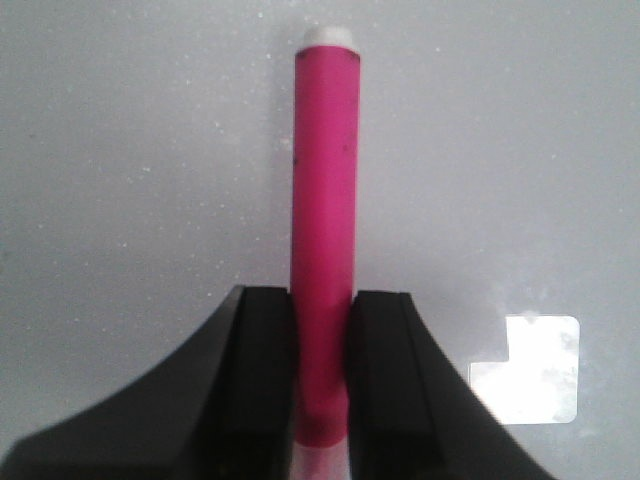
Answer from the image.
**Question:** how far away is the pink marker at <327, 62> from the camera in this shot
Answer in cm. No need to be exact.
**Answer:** Around 11 cm.

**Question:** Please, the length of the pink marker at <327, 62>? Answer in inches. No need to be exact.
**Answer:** Around 4 in.

